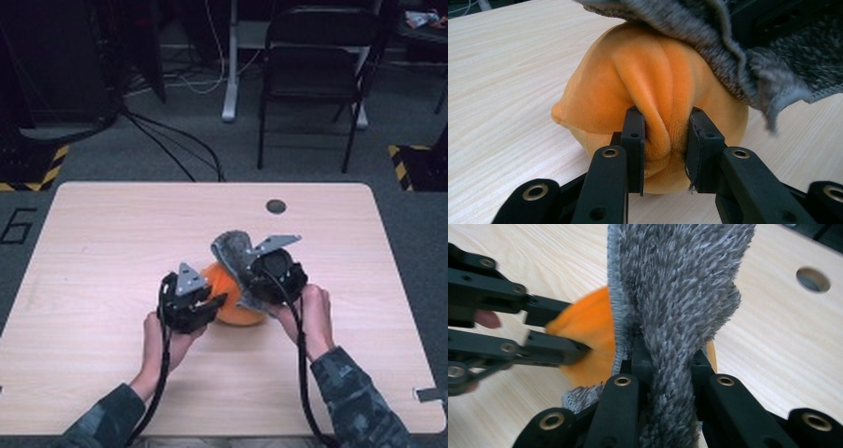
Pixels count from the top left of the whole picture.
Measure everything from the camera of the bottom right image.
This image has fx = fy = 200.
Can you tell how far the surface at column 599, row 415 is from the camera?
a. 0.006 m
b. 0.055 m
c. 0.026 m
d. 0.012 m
b. 0.055 m

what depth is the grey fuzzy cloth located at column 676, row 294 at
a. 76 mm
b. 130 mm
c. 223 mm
a. 76 mm

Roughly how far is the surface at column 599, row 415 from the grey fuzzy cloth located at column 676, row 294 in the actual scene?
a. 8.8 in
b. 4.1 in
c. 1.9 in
c. 1.9 in

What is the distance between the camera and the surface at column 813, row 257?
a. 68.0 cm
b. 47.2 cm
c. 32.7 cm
c. 32.7 cm

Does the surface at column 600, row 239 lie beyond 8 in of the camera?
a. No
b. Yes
b. Yes

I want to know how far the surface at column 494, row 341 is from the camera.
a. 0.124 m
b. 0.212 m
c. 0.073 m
a. 0.124 m

